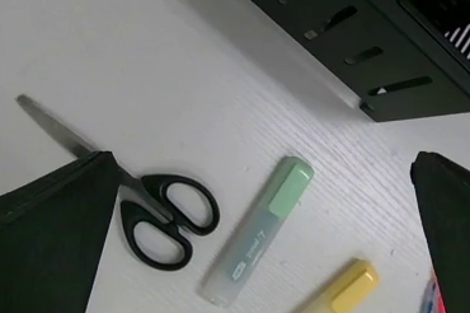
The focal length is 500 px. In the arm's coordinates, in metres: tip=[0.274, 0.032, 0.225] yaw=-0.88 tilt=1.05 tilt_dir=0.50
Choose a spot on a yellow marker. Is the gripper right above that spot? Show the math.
Yellow marker: at (358, 281)
Where the gripper would land: (180, 167)
Gap right in the picture ~ 0.132 m
Gap up in the picture ~ -0.086 m
Picture right, in the arm's axes = (cos(yaw), sin(yaw)) = (cos(-0.88), sin(-0.88)) = (0.637, -0.771)
Picture up, in the arm's axes = (-sin(yaw), cos(yaw)) = (0.771, 0.637)
Move = gap right * picture right + gap up * picture up = 0.132 * (0.637, -0.771) + (-0.086) * (0.771, 0.637) = (0.018, -0.157) m
New position = tip + move = (0.274, 0.032) + (0.018, -0.157) = (0.292, -0.125) m
Distance to move = sqrt(0.018**2 + (-0.157)**2) = 0.158 m
Lined up (within 0.02 m)? 0.158 >= 0.02, so no
